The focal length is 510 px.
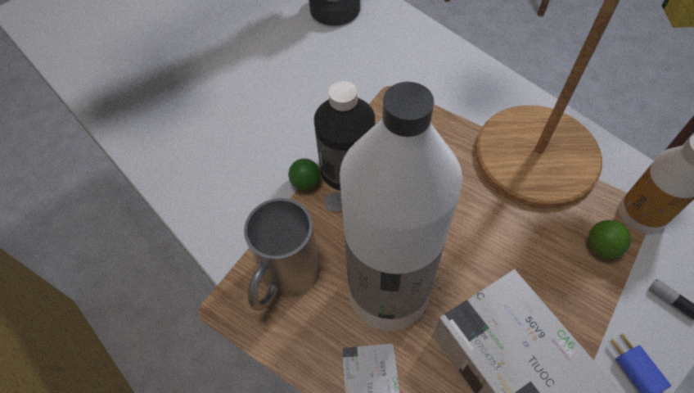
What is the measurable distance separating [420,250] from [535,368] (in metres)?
0.181

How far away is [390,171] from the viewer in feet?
1.064

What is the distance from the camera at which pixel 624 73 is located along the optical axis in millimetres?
1874

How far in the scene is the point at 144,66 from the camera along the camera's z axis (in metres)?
0.764

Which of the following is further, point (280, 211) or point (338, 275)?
point (338, 275)

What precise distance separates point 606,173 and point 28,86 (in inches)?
80.52

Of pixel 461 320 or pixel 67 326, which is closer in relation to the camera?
pixel 461 320

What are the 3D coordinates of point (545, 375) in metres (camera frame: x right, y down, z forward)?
(0.177, 0.160, 0.455)

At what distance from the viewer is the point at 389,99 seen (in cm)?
30.1

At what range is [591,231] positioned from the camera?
568mm

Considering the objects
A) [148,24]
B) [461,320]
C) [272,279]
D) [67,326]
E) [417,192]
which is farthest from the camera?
[67,326]

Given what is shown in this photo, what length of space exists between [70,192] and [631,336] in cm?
166.6

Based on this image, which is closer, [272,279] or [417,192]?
[417,192]

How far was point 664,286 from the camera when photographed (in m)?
0.546

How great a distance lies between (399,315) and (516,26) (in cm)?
182.5

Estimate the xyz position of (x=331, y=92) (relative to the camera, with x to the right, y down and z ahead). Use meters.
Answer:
(-0.017, -0.108, 0.533)

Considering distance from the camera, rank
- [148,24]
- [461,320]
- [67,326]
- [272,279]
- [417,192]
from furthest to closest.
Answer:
[67,326]
[148,24]
[272,279]
[461,320]
[417,192]

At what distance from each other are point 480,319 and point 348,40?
48.0 centimetres

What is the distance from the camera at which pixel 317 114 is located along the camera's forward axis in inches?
22.36

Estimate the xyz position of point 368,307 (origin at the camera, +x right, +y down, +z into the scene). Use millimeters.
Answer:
(21, 108, 497)

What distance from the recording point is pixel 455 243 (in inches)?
23.37

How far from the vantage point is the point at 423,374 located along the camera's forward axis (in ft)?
1.699

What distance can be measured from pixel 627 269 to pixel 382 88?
38.7 cm
